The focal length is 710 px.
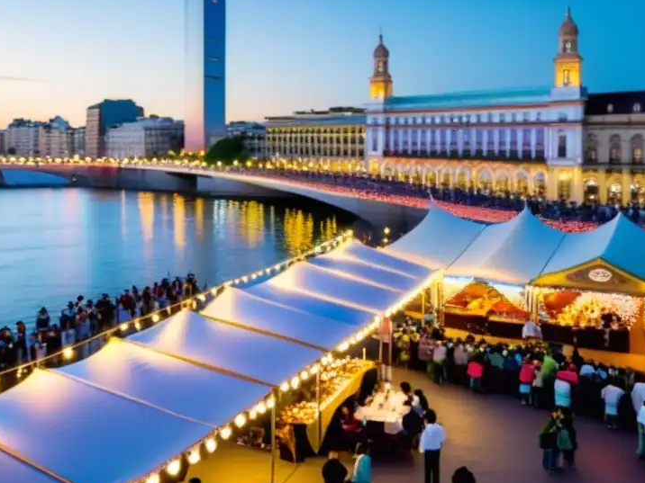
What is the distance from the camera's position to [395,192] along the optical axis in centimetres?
4403

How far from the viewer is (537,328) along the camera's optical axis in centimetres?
1546

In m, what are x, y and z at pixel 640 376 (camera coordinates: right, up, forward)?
(5.24, -2.23, 11.61)

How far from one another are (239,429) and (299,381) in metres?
1.16

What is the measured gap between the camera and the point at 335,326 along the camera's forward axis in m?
10.9

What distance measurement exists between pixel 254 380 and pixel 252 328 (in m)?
1.64

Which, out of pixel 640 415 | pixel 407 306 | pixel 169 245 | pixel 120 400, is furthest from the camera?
pixel 169 245

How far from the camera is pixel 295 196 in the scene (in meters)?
76.5

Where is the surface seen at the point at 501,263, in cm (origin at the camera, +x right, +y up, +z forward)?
(420, -53, 1650)

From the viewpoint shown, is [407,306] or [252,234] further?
[252,234]

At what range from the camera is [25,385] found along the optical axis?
7463 millimetres

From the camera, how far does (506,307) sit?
1683 centimetres

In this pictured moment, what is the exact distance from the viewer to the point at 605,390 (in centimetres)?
1063

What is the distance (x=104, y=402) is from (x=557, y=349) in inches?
408

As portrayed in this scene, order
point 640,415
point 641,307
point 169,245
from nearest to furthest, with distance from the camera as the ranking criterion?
point 640,415 < point 641,307 < point 169,245

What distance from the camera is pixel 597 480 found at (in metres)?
8.85

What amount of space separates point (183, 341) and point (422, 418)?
3.36 metres

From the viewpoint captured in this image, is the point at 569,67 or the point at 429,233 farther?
the point at 569,67

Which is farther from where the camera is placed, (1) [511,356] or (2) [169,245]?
(2) [169,245]

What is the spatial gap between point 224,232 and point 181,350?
132 feet

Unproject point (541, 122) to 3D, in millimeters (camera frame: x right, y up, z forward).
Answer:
(20387, 11046, 64840)

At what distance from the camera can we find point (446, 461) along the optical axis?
948cm

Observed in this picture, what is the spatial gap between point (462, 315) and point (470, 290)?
805 mm
